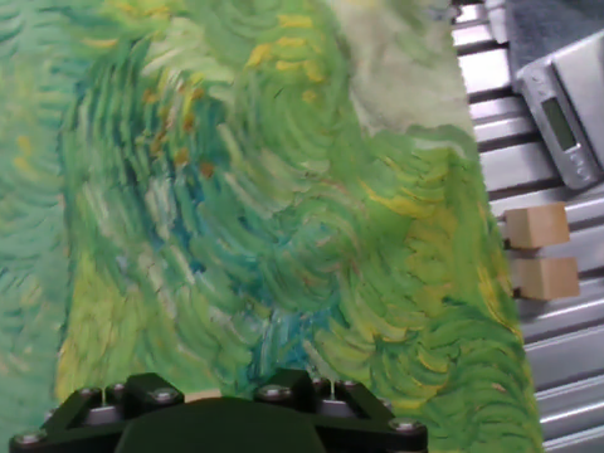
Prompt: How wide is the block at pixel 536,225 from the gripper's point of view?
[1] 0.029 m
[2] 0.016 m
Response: [1]

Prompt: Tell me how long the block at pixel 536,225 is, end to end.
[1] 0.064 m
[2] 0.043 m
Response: [2]

